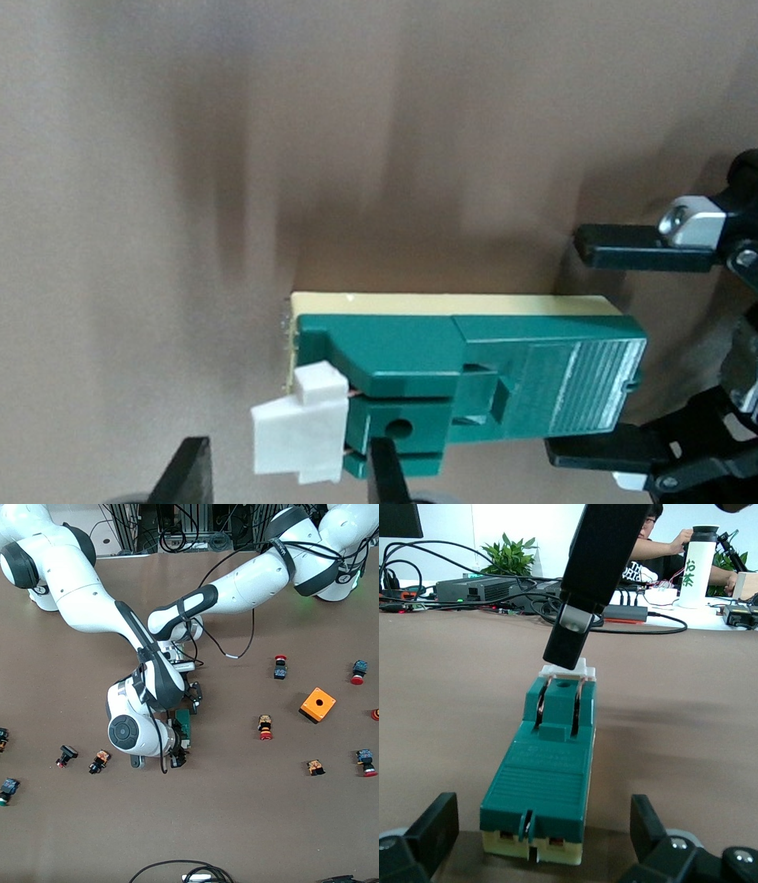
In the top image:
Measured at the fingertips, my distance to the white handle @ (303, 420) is 0.8 inches.
